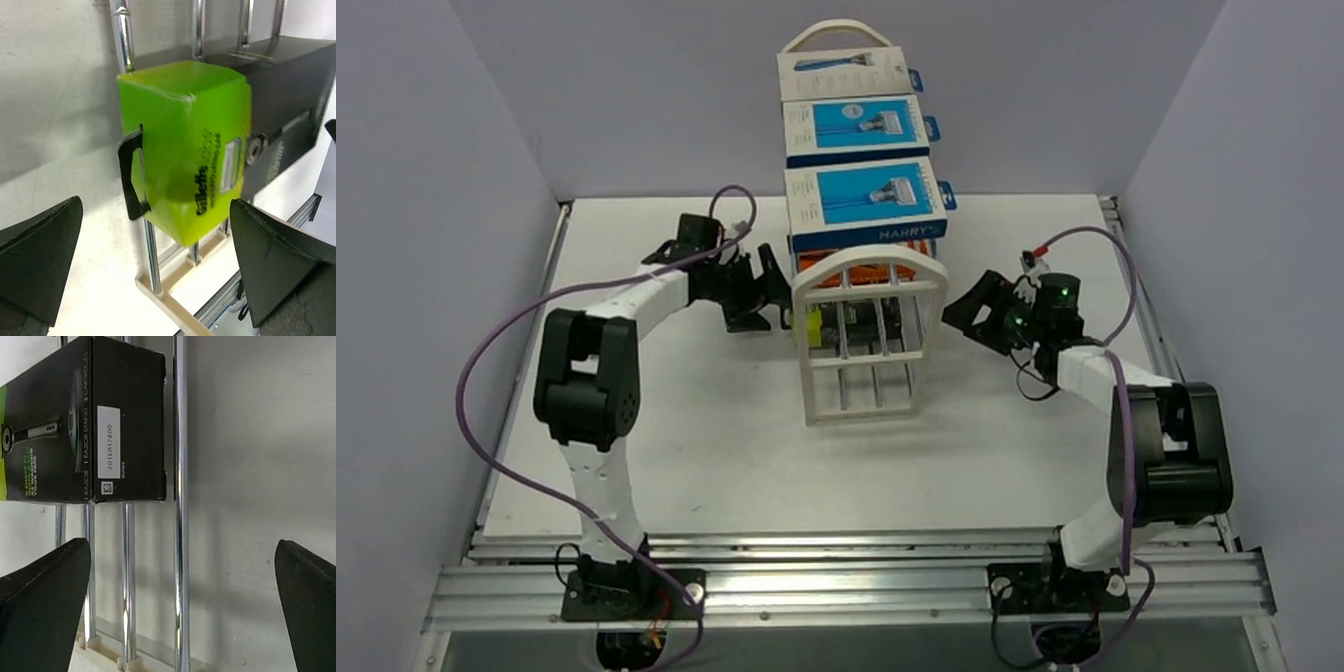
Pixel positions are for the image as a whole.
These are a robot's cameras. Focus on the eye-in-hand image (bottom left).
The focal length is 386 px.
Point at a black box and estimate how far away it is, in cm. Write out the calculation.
Location: (81, 421)
Edges: (77, 338), (79, 503)
Size in the image = √((79 − 77)² + (503 − 338)²) = 165 px
Actual size ≈ 9.5 cm
Depth = focal length × actual size / size in the image = 386 × 9.5 / 165 = 22.2 cm
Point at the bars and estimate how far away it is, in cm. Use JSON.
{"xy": [179, 456], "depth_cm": 24.3}
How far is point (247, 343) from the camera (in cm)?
23.7
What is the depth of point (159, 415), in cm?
24.6
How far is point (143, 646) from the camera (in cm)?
31.5
